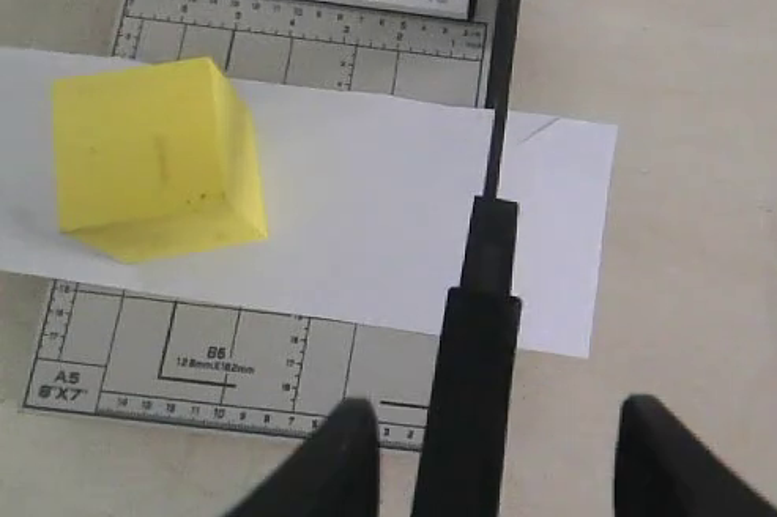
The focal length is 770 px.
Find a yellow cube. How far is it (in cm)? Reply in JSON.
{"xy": [155, 142], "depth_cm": 28.9}
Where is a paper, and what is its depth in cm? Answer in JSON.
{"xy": [372, 178], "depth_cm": 35.0}
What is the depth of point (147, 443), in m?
0.359
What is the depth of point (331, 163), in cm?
35.1
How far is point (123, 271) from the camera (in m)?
0.338
